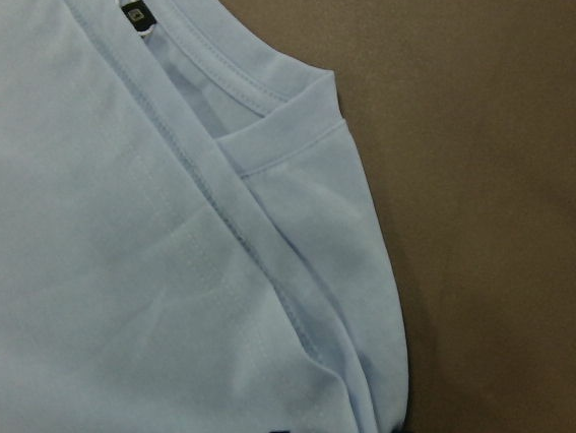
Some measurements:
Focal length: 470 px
| the point at x=361, y=246 distance to camera | 16cm |
| Euclidean distance the point at x=57, y=195 to the point at x=502, y=57 | 18cm |
| spatial distance the point at x=361, y=246 to the point at x=321, y=416 | 6cm |
| the point at x=57, y=195 vs the point at x=467, y=419 depth delta | 5cm |
| further back: the point at x=321, y=416 or the point at x=175, y=255 | the point at x=175, y=255 |
| viewer distance to the point at x=502, y=57 | 16cm |
